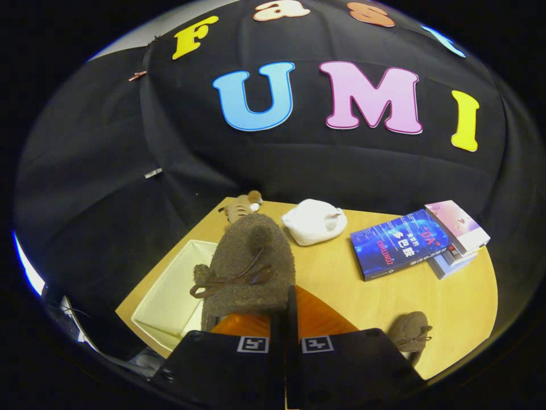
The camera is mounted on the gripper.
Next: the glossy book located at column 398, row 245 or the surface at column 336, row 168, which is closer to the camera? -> The glossy book located at column 398, row 245.
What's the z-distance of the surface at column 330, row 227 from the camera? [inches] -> 19.4 inches.
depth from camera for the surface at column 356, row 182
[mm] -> 680 millimeters.
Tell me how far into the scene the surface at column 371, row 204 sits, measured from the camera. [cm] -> 70.9 centimeters.
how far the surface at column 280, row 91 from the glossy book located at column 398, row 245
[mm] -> 694 millimeters.
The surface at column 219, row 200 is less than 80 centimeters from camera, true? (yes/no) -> No.
